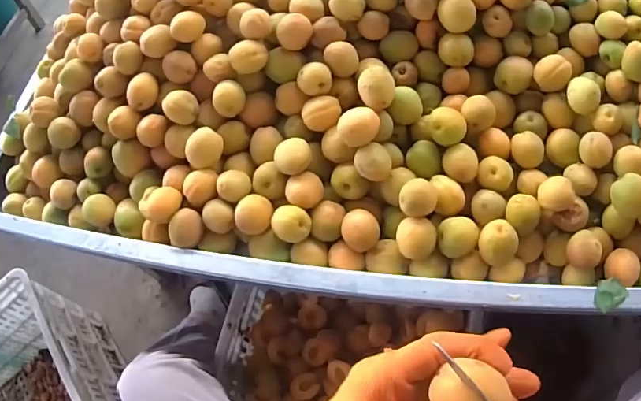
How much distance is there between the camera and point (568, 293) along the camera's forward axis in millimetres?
432

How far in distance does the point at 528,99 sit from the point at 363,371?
0.420 meters

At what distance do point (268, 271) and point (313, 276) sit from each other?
4.8 centimetres

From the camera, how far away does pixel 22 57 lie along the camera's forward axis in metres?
1.518

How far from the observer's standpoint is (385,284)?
18.57 inches

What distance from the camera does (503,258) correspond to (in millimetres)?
469

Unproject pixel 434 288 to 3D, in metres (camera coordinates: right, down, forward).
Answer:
(0.111, 0.088, 0.462)

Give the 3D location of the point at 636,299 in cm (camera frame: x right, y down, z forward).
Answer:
(32.5, 10.9, 41.6)

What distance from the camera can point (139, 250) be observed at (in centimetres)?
54.4

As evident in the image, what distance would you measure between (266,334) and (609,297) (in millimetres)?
483

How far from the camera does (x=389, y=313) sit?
0.719 meters

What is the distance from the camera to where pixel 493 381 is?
22.4cm

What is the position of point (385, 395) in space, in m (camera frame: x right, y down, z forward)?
(0.034, 0.105, 0.244)

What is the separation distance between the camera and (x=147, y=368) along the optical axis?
1.694 ft

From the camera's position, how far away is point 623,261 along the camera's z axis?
17.03 inches
